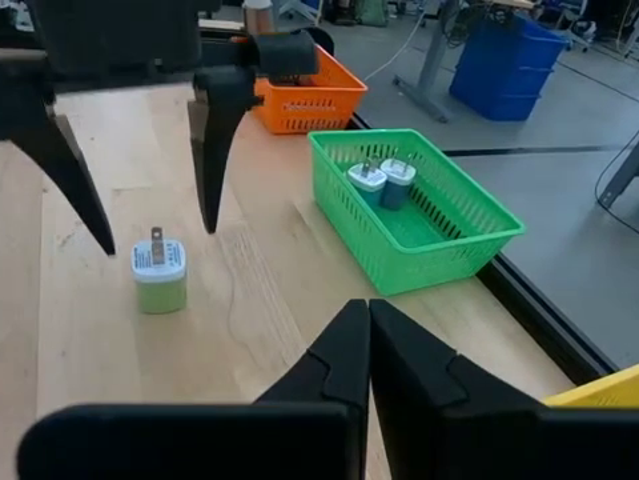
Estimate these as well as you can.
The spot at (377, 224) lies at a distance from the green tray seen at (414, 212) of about 4.7 inches.
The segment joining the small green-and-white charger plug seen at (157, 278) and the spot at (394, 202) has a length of 8.5 inches.
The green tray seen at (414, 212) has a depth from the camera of 15.3 inches.
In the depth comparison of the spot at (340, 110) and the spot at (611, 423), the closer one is the spot at (611, 423).
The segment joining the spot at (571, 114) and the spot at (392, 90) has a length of 60.0 inches.
